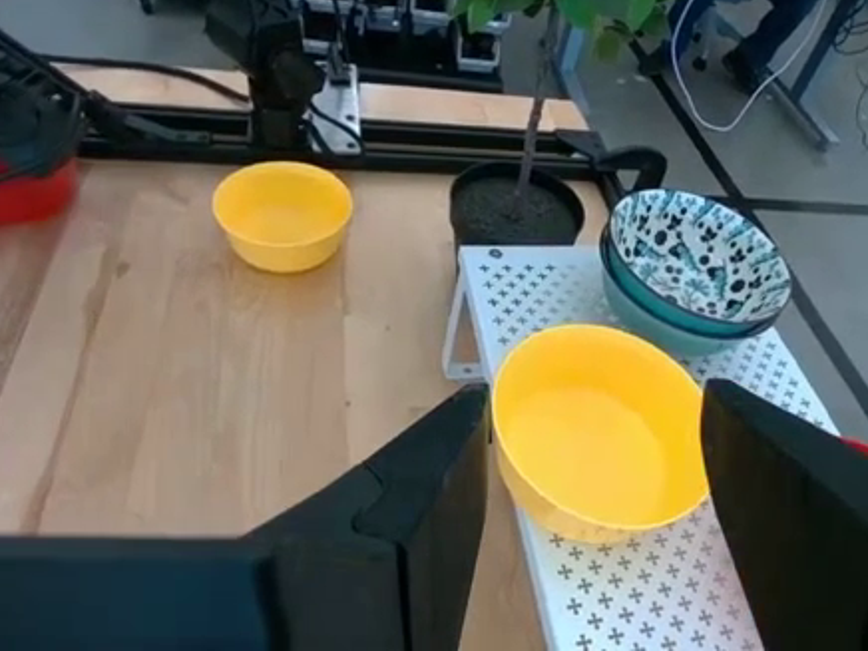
### How far past the fingertips, in the pointing direction, is the yellow bowl @ (594, 399)?
(1) 2.0 inches
(2) 1.0 inches
(3) 9.3 inches
(4) 4.4 inches
3

### Up or down from the gripper's aim in the wrist cam: how far to the white perforated rack @ (642, 594)?
(1) up: 7.4 inches
(2) down: 7.4 inches
2

### Please check if the fingers are aligned to the yellow bowl @ (594, 399) within 2 inches.
(1) No
(2) Yes
1

### The white perforated rack @ (642, 594) sideways from the fingers: how far?
(1) left: 1.7 inches
(2) right: 1.7 inches
2

### How far ahead along the tool axis is the white perforated rack @ (642, 594) from the TCP?
(1) 5.7 inches
(2) 10.5 inches
(3) 19.2 inches
(4) 3.1 inches
1

